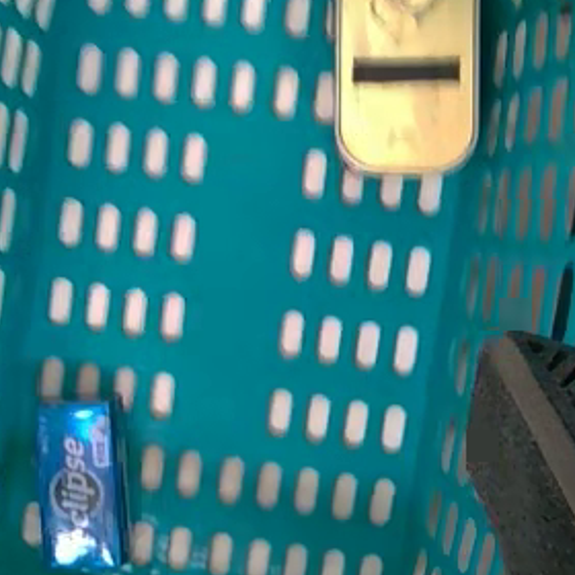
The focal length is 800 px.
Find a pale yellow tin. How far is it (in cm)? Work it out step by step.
Location: (405, 103)
Edge pixels: (335, 44), (479, 44)
Size in the image = 479 − 335 = 144 px
Actual size ≈ 5.7 cm
Depth = focal length × actual size / size in the image = 800 × 5.7 / 144 = 31.7 cm
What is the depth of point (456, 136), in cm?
31.7
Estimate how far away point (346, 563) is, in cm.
38.1
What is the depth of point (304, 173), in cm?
37.1
